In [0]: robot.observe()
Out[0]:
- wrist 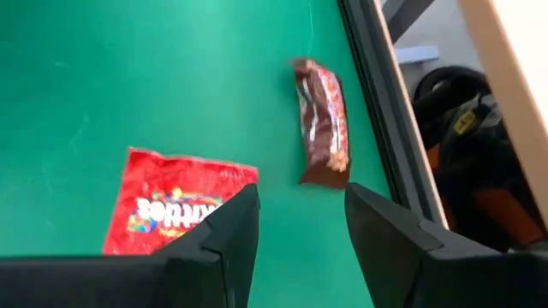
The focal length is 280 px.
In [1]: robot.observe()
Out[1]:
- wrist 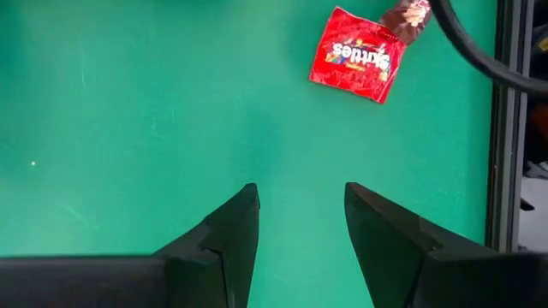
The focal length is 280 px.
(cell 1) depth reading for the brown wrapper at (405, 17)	26.1 cm
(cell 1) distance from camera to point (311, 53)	27.6 cm
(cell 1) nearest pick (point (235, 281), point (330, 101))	point (235, 281)
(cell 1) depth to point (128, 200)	29.1 cm
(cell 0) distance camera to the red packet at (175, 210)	17.2 cm
